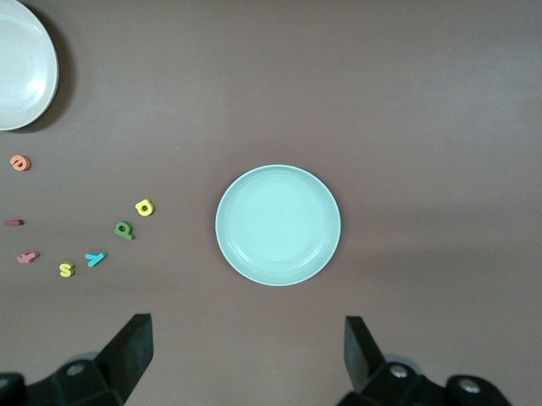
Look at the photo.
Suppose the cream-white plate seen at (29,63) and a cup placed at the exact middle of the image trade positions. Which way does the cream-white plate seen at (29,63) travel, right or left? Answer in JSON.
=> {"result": "right"}
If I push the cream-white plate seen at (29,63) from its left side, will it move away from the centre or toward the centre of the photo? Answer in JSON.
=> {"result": "toward the centre"}
